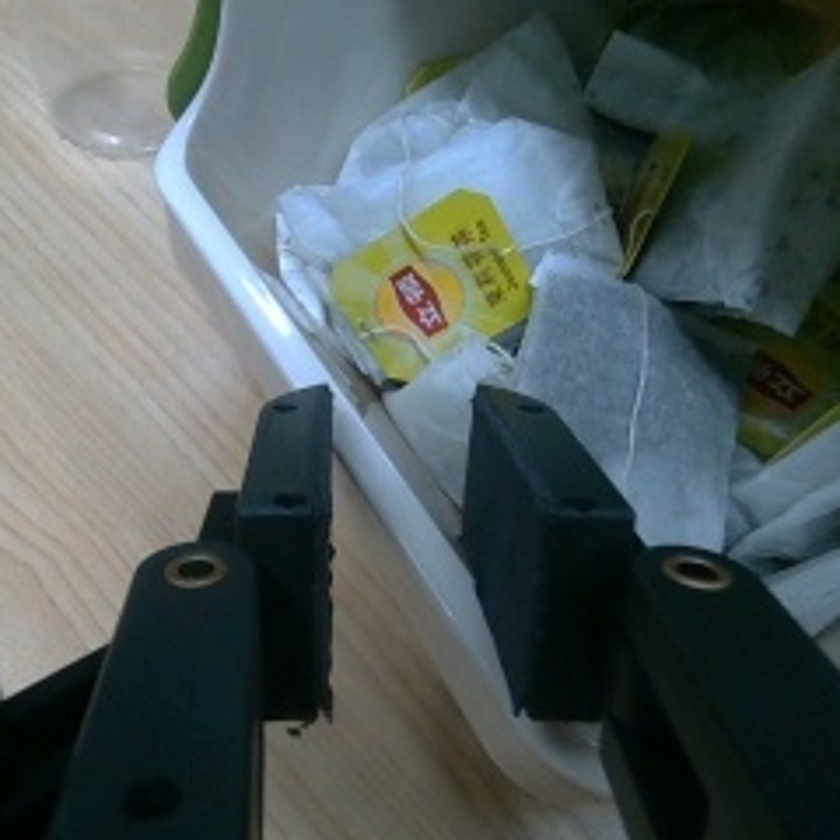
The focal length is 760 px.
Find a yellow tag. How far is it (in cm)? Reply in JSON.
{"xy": [435, 281], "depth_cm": 14.5}
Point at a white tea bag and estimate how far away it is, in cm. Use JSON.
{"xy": [610, 362], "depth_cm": 13.5}
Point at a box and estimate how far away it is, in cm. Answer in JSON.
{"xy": [316, 61], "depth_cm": 14.5}
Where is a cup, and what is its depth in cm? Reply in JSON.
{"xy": [99, 43], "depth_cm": 24.7}
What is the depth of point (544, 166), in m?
0.144
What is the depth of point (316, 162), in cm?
16.0
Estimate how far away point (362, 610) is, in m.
0.159
